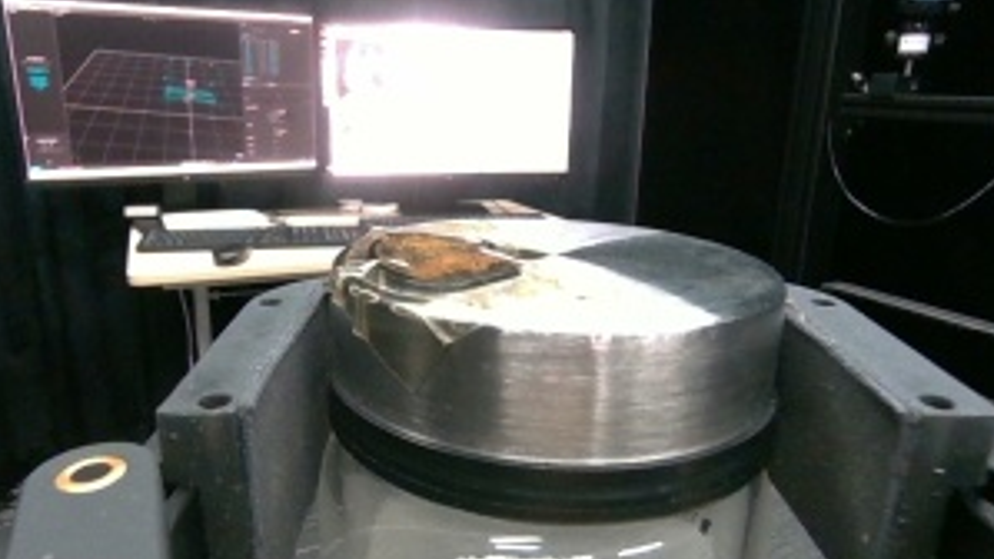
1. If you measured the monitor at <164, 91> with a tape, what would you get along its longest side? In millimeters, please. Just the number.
666
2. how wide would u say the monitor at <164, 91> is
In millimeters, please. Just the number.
389
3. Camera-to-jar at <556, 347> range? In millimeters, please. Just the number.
70
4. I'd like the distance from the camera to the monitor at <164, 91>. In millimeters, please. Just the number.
1693
